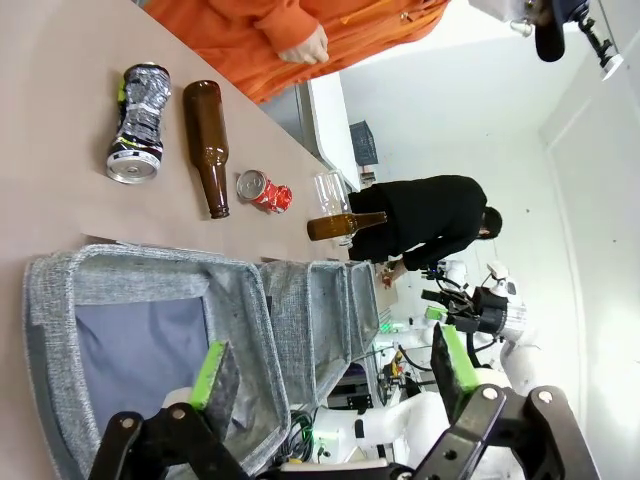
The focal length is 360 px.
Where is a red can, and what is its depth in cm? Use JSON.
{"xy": [265, 191], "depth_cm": 58.9}
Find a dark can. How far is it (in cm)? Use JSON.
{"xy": [138, 124], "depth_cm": 31.6}
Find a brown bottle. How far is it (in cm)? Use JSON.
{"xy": [205, 124], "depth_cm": 45.0}
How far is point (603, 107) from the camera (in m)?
1.905
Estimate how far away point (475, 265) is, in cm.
371.7
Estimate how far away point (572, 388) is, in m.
3.148
